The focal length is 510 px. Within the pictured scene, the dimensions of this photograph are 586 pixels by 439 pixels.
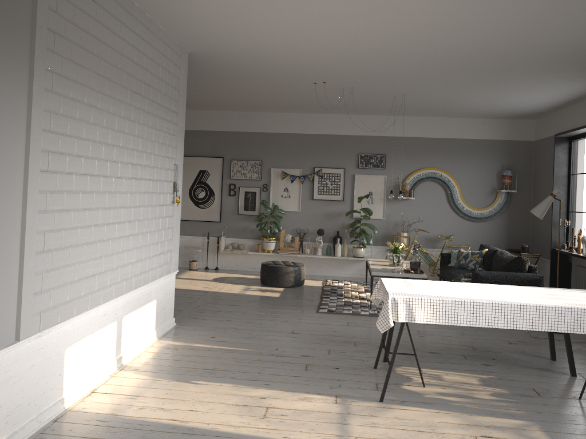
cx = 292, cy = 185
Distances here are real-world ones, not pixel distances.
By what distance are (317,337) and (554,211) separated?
4.95 m

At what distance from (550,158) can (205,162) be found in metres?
6.05

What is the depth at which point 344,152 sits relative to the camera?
939cm

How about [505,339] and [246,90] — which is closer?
[505,339]

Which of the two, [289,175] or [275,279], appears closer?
[275,279]

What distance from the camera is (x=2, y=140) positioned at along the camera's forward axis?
2.66 m

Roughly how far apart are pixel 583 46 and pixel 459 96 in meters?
2.55

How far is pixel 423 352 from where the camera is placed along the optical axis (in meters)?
4.92

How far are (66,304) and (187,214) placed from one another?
6382mm

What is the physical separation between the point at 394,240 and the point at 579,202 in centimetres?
302

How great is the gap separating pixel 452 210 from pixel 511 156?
142 centimetres

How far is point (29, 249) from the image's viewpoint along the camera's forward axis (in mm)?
2880

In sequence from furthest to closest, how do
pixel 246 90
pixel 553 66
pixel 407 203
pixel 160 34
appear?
pixel 407 203, pixel 246 90, pixel 553 66, pixel 160 34

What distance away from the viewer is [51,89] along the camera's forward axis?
303 cm

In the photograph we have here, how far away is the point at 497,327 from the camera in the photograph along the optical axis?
357cm

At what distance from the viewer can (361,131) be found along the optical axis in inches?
369

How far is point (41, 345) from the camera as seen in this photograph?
3.08 metres

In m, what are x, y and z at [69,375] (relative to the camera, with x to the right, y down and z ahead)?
(-1.51, 1.29, 3.42)

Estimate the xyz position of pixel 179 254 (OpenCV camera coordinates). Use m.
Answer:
(-2.16, 1.32, 9.67)

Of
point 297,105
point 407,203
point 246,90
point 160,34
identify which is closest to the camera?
point 160,34

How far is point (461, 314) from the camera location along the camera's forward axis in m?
3.59

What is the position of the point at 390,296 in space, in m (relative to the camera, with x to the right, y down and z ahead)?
(0.70, 0.80, 3.64)

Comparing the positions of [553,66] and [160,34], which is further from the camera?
[553,66]
